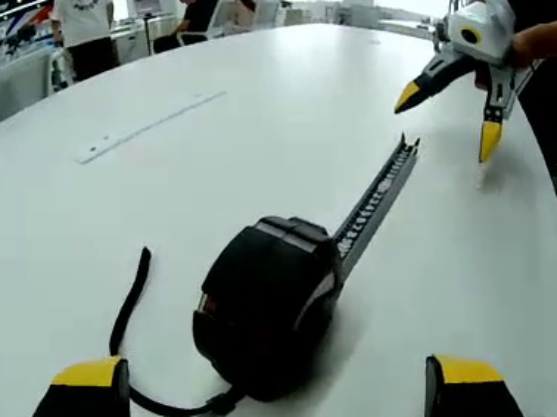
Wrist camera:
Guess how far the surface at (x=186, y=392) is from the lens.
Its depth is about 156 mm.
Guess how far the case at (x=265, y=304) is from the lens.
Its depth is about 121 mm.
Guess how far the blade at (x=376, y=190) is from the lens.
Its depth is about 294 mm.
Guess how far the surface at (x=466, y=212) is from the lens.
Its depth is about 276 mm.
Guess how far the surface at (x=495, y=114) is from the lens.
Its depth is about 294 mm.
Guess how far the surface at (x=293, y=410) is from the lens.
Its depth is about 149 mm.
